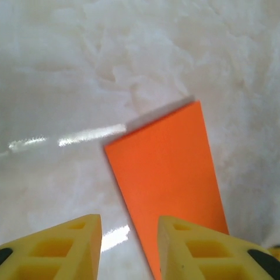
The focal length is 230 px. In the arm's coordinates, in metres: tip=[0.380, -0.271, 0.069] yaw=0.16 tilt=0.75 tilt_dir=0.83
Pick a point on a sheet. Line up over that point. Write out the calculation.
Sheet: at (164, 175)
Where the gripper would land: (74, 196)
Error right in the picture ≈ 0.071 m
Error up in the picture ≈ 0.007 m
Picture right, in the arm's axes = (cos(yaw), sin(yaw)) = (cos(0.16), sin(0.16)) = (0.987, 0.159)
Picture up, in the arm's axes = (-sin(yaw), cos(yaw)) = (-0.159, 0.987)
Move = error right * picture right + error up * picture up = 0.071 * (0.987, 0.159) + 0.007 * (-0.159, 0.987) = (0.069, 0.018) m
Goal = tip + move = (0.380, -0.271) + (0.069, 0.018) = (0.449, -0.253) m
Length of the move = sqrt(0.069^2 + 0.018^2) = 0.071 m
Lined up before moving (within 0.02 m)? 0.071 >= 0.02, so no
